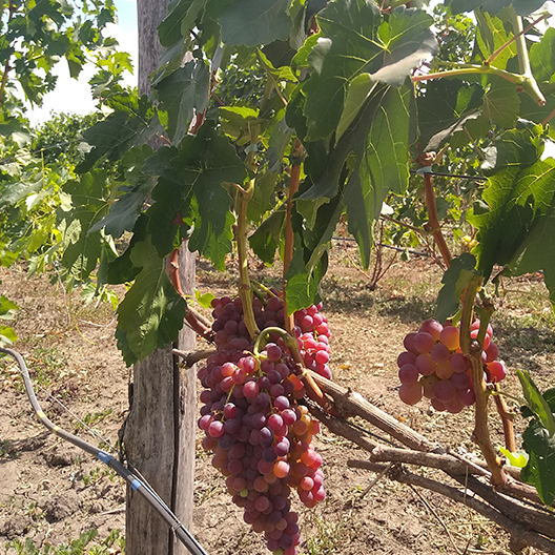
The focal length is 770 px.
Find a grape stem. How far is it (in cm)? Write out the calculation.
Position in the image: (479, 378)
Edge pixels: (469, 282), (494, 484)
Size in the image = sqrt((494 - 469)**2 + (484 - 282)**2) = 204 px
Real size ~ 18.8 cm
Depth = focal length * real size / size in the image = 770 * 18.8 / 204 = 71.0 cm
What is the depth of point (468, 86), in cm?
69.7
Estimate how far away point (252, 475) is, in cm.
86.2
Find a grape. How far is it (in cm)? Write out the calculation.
Position in the image: (263, 416)
Edge pixels: (254, 299), (273, 551)
Size in the image = sqrt((273 - 254)**2 + (551 - 299)**2) = 253 px
Real size ~ 28.7 cm
Depth = focal length * real size / size in the image = 770 * 28.7 / 253 = 87.3 cm
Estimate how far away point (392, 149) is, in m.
0.519
